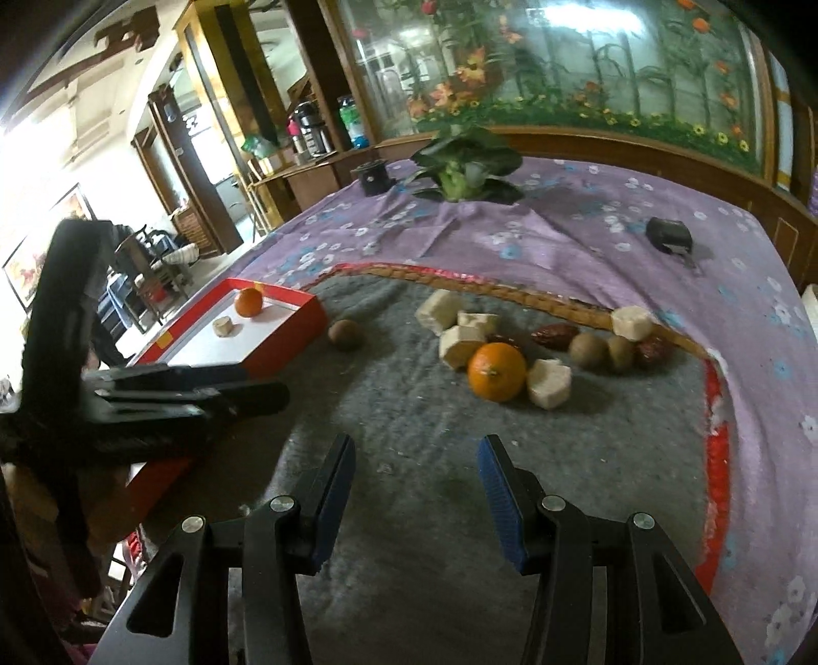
With sorted(objs, key=lambda o: o.x), would the purple flowered cloth near x=575, y=245 appear after or before a detection at the image's centre column?
=> after
If the leafy plant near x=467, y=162 were picked up and set down right beside the orange near x=498, y=366, would it have moved mostly away from the camera or toward the camera?
=> toward the camera
Where should a robot be, left or right of the purple flowered cloth near x=575, y=245, to pull it away from the side edge of the picture it's nearest?
=> left
If this photo were turned upside down, which would then appear lower in it: the leafy plant or the chunk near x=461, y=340?
=> the leafy plant
